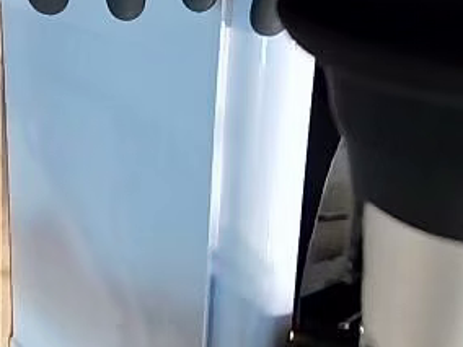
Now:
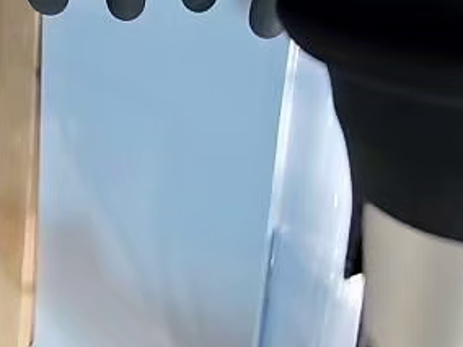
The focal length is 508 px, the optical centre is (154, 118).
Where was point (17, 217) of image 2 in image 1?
out of view
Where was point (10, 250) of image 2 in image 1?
out of view
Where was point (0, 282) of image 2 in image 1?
out of view
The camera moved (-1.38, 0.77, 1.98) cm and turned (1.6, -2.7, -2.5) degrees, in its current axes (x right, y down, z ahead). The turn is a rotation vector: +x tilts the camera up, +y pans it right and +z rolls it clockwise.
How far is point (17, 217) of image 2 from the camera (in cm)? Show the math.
In image 1: out of view, so can't triangulate
Estimated depth ~ 52.7 cm
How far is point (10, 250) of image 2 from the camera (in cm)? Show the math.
In image 1: out of view, so can't triangulate
Estimated depth ~ 54.1 cm
